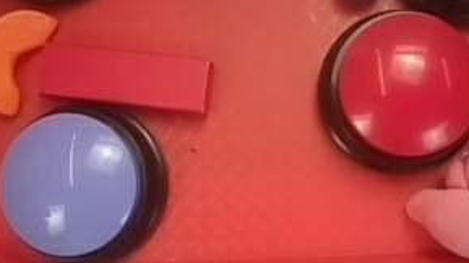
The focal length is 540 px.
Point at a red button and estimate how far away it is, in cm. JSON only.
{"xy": [406, 85], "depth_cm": 26.6}
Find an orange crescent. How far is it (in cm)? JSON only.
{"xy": [7, 57], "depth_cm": 28.1}
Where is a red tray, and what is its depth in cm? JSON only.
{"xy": [234, 245], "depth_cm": 29.2}
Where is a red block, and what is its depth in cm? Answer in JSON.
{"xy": [124, 77], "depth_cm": 27.6}
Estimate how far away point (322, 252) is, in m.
0.293
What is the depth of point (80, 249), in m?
0.260
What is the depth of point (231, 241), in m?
0.292
